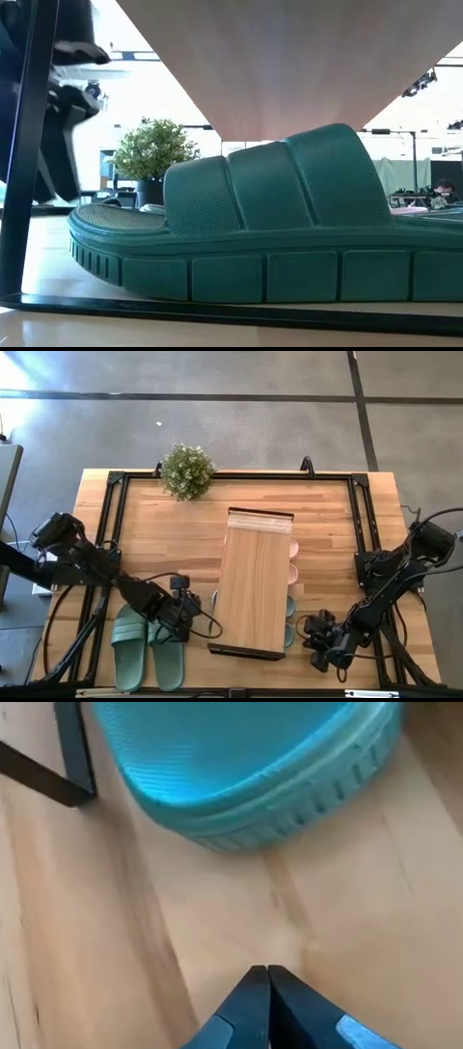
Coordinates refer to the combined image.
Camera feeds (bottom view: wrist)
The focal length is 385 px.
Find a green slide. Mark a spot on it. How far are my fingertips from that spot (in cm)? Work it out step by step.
Where the fingertips would meet: at (273, 981), depth ≈ 10.9 cm
Green slide: at (252, 762), depth ≈ 8.6 cm
Ahead = object depth − fingertip depth = 8.6 − 10.9 = -2.3 cm
Right of the fingertips ≈ -0.7 cm
Down from the fingertips ≈ -5.3 cm
Straight-line distance = √(ahead² + right² + down²) = √((-2.3)² + (-0.7)² + (-5.3)²) = 5.8 cm
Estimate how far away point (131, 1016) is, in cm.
12.7
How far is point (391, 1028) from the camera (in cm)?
9.8
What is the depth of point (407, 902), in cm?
10.0
